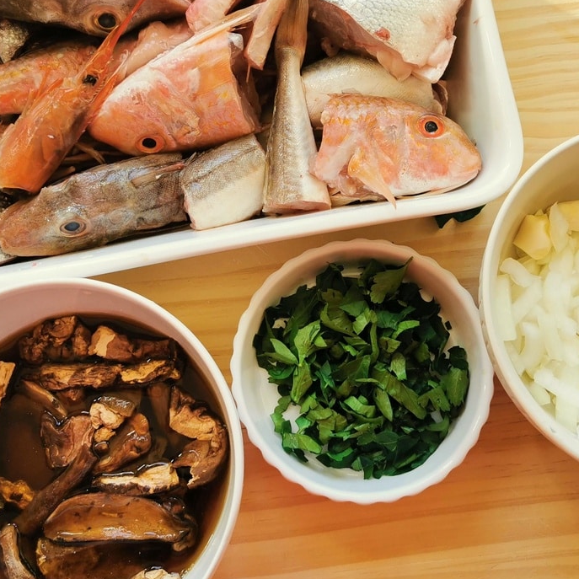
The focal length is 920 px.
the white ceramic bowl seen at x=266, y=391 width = 0.092 m.
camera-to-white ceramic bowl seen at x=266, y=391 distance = 0.339 m.
